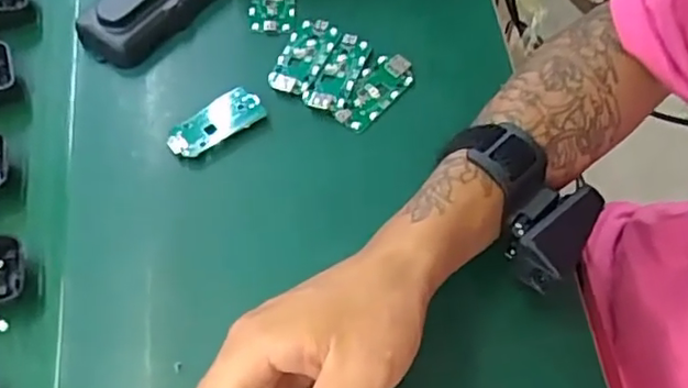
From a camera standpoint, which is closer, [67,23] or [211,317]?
[211,317]

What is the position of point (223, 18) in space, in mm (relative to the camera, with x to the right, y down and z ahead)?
(-84, -123, 460)

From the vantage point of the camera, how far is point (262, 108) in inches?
16.72

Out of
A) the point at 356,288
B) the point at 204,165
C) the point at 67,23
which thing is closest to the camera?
the point at 356,288

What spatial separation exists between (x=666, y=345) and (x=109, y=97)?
1.321 ft

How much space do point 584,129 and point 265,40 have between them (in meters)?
0.22

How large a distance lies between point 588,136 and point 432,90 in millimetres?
118

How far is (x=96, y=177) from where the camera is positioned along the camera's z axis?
40.9 cm

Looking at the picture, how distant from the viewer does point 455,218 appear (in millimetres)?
311

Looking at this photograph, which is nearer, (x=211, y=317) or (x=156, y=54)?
(x=211, y=317)

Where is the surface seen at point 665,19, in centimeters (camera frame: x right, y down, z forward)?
(17.1, -9.3, 34.6)

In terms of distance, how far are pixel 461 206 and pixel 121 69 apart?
0.863ft

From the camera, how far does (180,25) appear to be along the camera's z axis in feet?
1.49

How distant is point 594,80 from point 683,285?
165mm

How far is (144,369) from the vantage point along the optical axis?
13.90 inches

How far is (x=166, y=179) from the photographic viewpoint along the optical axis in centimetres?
40.2

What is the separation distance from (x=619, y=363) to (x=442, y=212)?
22.0cm

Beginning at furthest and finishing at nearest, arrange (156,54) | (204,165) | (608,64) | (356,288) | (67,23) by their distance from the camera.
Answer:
(67,23)
(156,54)
(204,165)
(608,64)
(356,288)

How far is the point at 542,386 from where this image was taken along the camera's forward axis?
0.35 m

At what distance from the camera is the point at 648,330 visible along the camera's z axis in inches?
16.70

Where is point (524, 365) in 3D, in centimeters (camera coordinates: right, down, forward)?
(9.9, 9.4, 34.9)

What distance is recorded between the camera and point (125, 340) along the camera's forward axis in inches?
14.45
